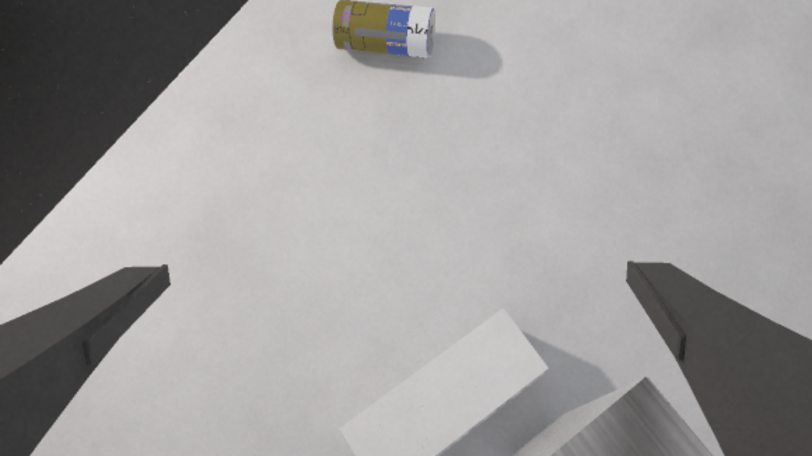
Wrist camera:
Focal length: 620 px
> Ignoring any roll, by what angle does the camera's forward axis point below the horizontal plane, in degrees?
about 70°
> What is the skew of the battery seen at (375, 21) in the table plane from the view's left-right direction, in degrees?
about 10°
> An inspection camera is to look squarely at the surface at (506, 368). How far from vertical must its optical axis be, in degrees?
about 0°
